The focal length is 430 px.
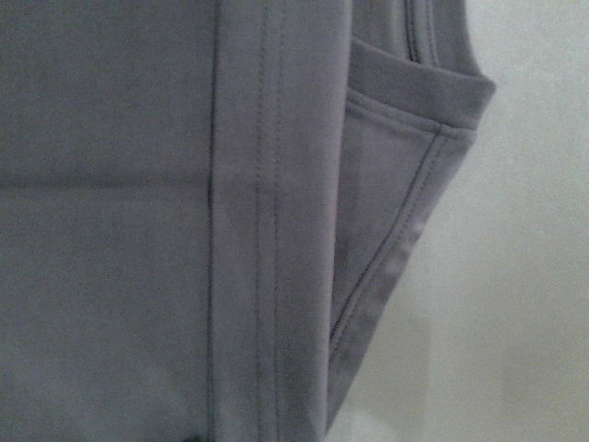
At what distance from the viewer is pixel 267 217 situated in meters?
0.138

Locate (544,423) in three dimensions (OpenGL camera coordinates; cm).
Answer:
(10.1, -8.2, -17.2)

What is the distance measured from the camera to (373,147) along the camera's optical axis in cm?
14.7

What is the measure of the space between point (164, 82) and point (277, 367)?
98mm

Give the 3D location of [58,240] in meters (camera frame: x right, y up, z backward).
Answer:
(-0.072, -0.006, -0.128)

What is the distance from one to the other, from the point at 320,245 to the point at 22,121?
9.7cm

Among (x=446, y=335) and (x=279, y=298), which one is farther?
(x=446, y=335)

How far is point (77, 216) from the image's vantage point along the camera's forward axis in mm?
129

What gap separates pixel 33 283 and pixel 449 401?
150 millimetres

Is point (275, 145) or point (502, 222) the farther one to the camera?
point (502, 222)

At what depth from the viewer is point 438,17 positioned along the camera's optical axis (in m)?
0.148

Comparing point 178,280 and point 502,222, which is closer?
point 178,280

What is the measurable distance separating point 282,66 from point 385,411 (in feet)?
0.414

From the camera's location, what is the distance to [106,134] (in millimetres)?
129

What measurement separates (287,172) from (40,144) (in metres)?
0.074

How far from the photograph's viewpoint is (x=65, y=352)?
13.0 centimetres

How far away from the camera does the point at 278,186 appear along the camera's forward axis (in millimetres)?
138

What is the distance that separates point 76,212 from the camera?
0.129 metres

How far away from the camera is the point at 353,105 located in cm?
14.5

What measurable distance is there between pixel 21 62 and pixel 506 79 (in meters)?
0.164

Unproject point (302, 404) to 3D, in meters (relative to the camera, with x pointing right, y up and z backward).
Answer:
(0.002, -0.062, -0.142)
